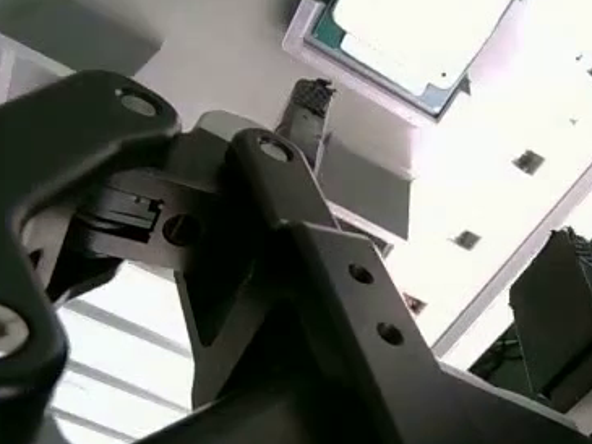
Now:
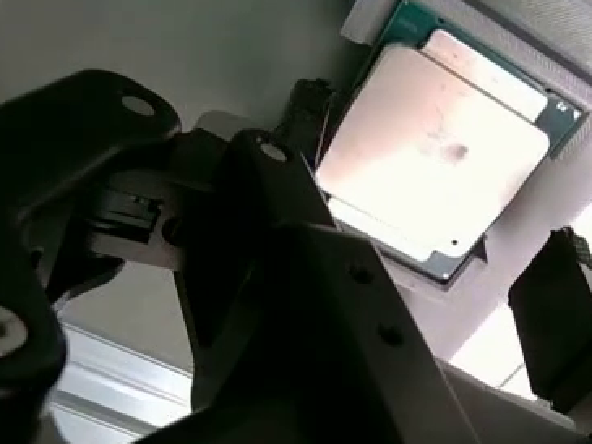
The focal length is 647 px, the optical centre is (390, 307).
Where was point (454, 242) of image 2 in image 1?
[444, 74]
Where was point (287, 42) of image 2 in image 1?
out of view
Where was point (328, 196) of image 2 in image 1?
[343, 35]
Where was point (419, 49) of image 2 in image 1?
out of view
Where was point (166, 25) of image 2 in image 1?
out of view
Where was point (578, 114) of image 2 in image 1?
out of view
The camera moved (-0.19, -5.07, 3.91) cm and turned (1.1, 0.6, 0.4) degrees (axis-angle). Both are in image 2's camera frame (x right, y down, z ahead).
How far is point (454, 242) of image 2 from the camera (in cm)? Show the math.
Match in image 1: (444, 74)
Lens distortion: small
Without the rotation = (444, 74) rotated by (-1.1, -0.6, -0.4) degrees = (435, 88)
Shift in y = 88 - 242 = -154 px
Pixels from centre = 88 - 307 = -219 px
Depth = (focal length * move down - pixels from centre * move ahead) / shift = (647 * (-5.07) - (-219) * 3.91) / (-154) = (-3280.29 - (-856.29)) / (-154) = -2424 / (-154) = 15.7 cm
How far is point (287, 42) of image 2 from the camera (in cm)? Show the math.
Match in image 1: out of view, so can't triangulate
Depth ≈ 14.2 cm
